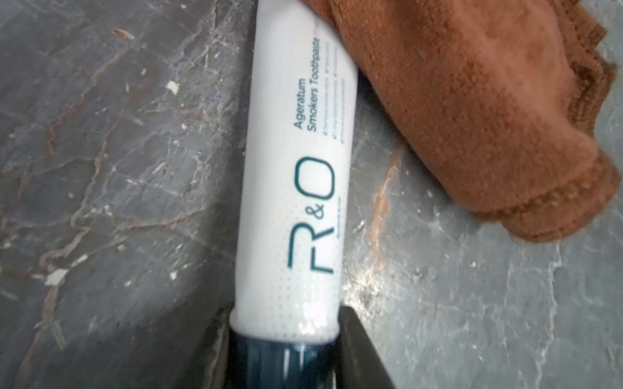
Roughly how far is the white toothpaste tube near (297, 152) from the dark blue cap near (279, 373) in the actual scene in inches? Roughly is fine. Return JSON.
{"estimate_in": 2}
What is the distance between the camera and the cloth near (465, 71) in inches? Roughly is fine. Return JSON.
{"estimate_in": 4}
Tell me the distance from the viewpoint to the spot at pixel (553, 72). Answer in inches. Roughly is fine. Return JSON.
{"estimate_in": 6}
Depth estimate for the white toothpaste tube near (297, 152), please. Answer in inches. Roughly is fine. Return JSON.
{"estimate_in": 4}
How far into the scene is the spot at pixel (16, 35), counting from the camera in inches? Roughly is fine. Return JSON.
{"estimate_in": 4}
